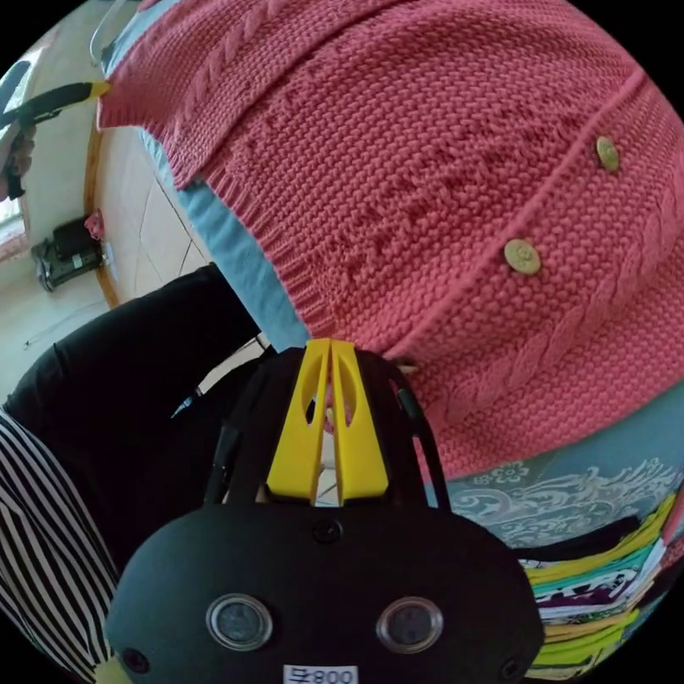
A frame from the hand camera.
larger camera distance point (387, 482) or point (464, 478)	Point (464, 478)
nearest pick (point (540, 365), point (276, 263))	Point (540, 365)
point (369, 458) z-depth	6.6 cm
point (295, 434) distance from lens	7.1 cm
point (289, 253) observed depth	14.6 cm
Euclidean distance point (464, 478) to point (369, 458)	18.4 cm
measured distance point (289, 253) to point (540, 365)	16.6 cm
